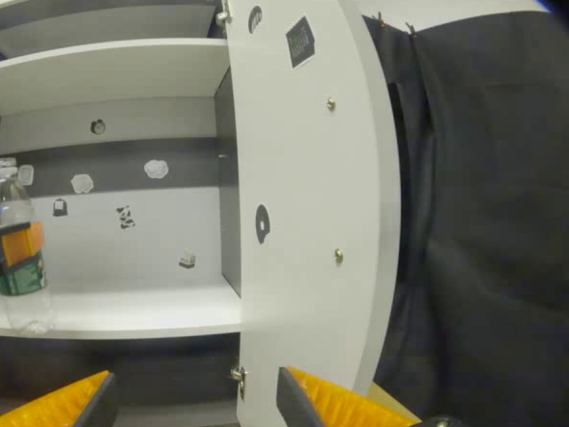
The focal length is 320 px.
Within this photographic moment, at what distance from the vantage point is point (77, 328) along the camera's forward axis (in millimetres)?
292

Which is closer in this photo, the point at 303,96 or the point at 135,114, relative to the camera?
the point at 303,96

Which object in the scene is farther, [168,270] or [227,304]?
[168,270]

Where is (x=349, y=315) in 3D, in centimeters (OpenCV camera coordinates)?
(4.1, 6.5, 16.9)

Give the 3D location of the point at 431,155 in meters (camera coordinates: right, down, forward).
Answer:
(0.499, -0.224, 0.928)

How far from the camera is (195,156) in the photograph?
61.8cm

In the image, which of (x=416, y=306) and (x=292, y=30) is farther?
(x=416, y=306)

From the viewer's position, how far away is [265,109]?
0.288 metres

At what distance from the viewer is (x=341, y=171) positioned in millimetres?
179

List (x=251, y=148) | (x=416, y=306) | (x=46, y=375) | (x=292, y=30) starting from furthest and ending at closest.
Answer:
(x=416, y=306), (x=46, y=375), (x=251, y=148), (x=292, y=30)

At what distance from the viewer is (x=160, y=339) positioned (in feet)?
1.839

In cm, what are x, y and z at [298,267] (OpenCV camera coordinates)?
(1.1, 4.7, 23.9)

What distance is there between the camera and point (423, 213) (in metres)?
0.922

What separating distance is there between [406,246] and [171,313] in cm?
75.5

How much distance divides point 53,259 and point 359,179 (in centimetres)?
63.0

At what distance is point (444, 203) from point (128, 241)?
91.2cm

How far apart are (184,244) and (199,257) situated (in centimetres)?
4.4

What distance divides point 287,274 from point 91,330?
25.6 centimetres

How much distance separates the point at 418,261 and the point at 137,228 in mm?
841

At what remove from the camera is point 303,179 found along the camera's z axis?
0.227 meters

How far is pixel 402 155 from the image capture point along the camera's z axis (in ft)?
2.944

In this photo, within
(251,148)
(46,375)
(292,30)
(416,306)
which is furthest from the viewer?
(416,306)

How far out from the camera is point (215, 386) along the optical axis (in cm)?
47.0
